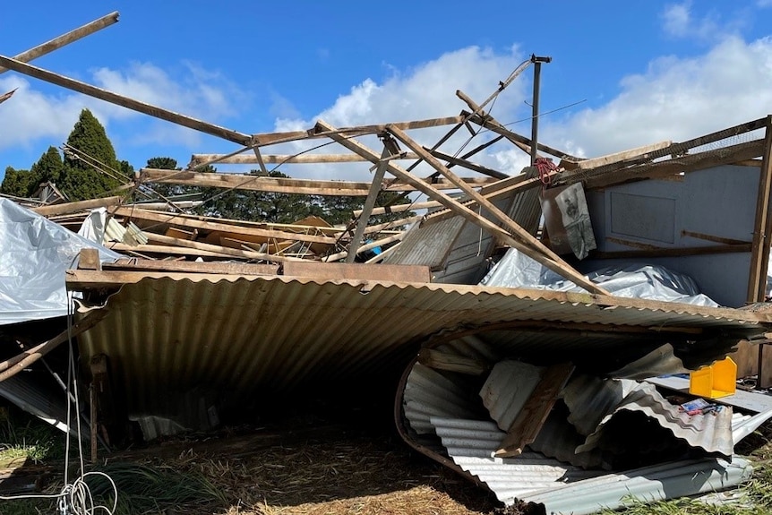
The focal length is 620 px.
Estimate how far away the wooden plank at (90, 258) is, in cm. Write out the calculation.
Edges: (77, 262), (100, 262)
Actual size ~ 12.5 cm
Apparent size = 100 - 77 = 23 px
Depth = focal length * actual size / apparent size = 620 * 12.5 / 23 = 337.0 cm
